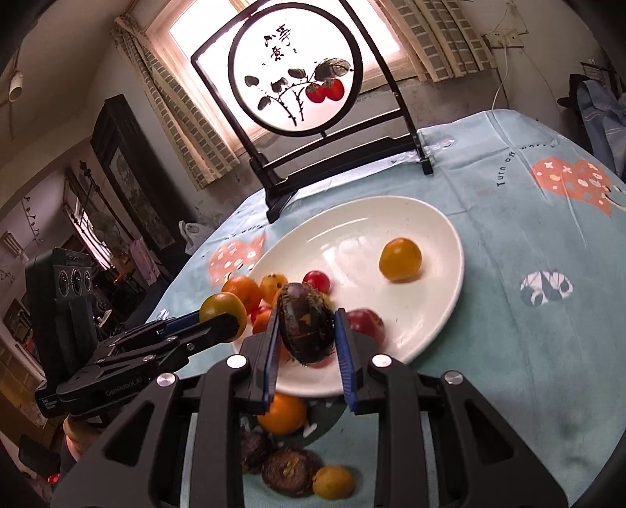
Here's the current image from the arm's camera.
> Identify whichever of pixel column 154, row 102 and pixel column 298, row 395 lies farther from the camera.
pixel column 154, row 102
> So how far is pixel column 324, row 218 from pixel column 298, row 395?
approx. 9.7 inches
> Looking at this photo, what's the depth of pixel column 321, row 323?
approx. 4.3 inches
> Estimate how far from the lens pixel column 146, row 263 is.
approx. 66.8 inches
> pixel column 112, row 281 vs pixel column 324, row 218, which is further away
pixel column 112, row 281
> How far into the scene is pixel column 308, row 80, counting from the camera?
approx. 14.5 inches
